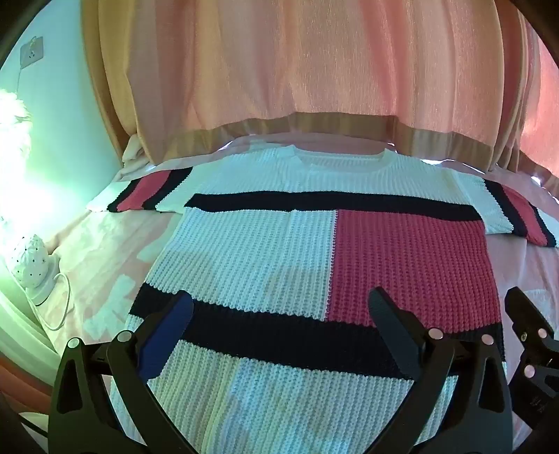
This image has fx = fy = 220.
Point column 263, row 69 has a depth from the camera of 35.5 centimeters.
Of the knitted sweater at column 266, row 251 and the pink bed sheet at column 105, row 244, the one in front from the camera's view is the knitted sweater.
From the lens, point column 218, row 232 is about 27.8 centimeters away.
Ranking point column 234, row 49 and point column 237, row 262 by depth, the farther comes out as point column 234, row 49.
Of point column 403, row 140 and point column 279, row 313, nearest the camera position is point column 279, row 313.
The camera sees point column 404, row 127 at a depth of 35.4 centimeters.
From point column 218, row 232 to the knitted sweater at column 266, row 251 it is 7.6 centimeters.
